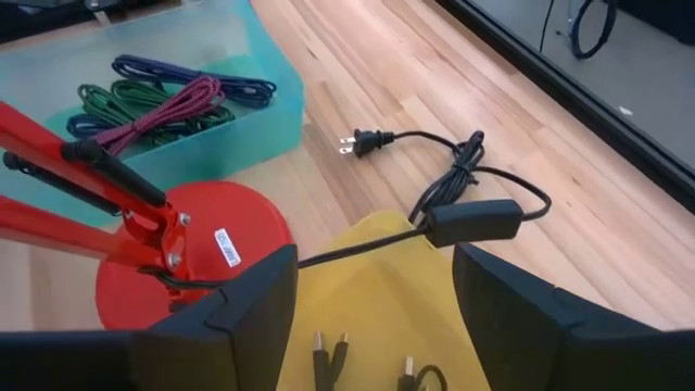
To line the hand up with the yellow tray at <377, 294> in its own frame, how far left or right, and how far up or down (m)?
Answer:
To center the yellow tray at <377, 294> on the tool axis, the gripper moves 0.014 m to the right and 0.108 m down.
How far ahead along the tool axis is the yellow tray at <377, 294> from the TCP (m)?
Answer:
The forward distance from the fingertips along the gripper's pointing direction to the yellow tray at <377, 294> is 0.130 m.
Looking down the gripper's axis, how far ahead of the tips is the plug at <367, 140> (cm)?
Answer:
Only counting the approach direction, the plug at <367, 140> is forward of the fingertip plane by 23.2 cm.
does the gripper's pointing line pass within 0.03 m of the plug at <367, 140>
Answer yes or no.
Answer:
Yes.
